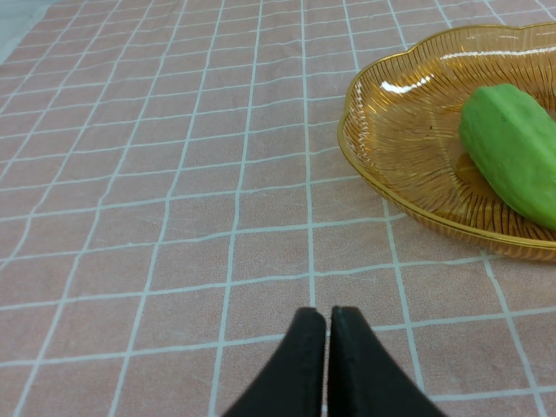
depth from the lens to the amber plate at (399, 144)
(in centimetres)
Its depth is about 36.5 cm.

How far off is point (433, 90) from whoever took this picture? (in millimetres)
399 mm or so.

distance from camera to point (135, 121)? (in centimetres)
Approximately 45.7 cm.

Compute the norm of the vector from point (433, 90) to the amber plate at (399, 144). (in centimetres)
They're about 6.6 cm apart.

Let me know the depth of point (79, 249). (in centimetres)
The depth is 34.1 cm.

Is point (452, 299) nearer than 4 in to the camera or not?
No

